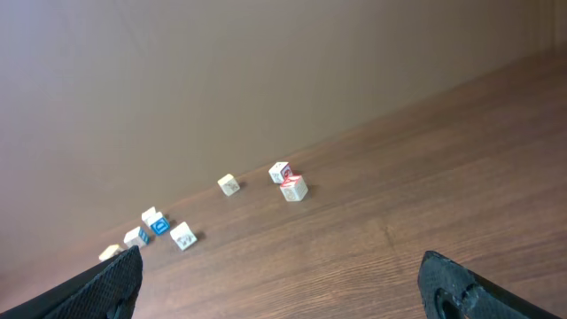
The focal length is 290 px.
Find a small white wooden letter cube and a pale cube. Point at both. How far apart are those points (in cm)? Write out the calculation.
Small white wooden letter cube: pixel (280, 171), depth ≈ 52.3 cm
Pale cube: pixel (136, 238), depth ≈ 55.1 cm
Difference in the image plane ≈ 30.6 cm
Depth difference = 55.1 − 52.3 = 2.8 cm
Straight-line distance = √(difference in the image plane² + depth difference²) = √(30.6² + 2.8²) = 30.7 cm
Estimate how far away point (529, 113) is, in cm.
40.4
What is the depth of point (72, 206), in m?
0.691
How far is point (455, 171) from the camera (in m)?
0.368
